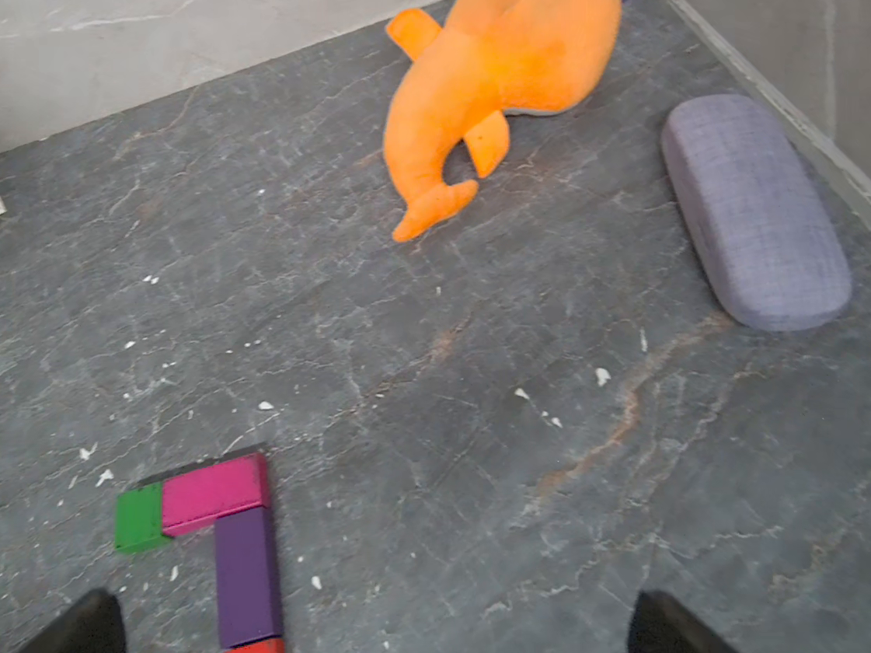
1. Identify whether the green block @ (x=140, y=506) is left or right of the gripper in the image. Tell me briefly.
Should be left.
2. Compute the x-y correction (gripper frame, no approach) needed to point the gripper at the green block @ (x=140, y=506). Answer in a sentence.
Move the gripper 14.4 centimetres to the left and 14.1 centimetres down.
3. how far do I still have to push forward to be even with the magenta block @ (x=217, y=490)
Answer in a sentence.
The magenta block @ (x=217, y=490) is 16.4 centimetres ahead.
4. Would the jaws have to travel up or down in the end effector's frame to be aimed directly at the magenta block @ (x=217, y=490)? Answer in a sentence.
It's down in the gripper's frame.
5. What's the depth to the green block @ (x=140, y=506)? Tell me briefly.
Approximately 30.5 centimetres.
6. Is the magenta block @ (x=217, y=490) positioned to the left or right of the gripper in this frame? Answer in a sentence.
It's left for the magenta block @ (x=217, y=490).
